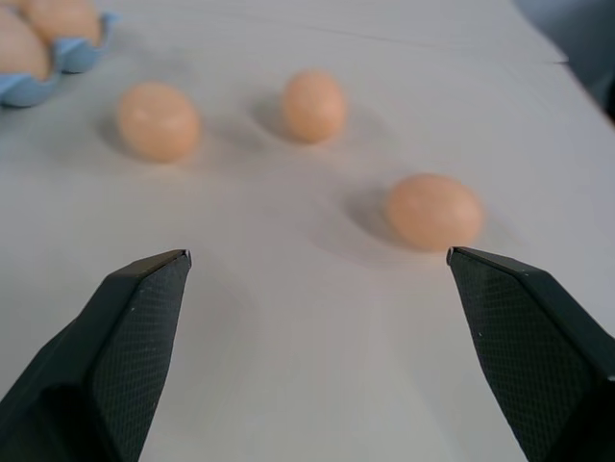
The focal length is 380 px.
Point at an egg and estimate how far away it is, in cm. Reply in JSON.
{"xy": [314, 110], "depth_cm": 23.2}
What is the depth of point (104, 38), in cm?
25.6
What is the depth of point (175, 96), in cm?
20.6
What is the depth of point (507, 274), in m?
0.077
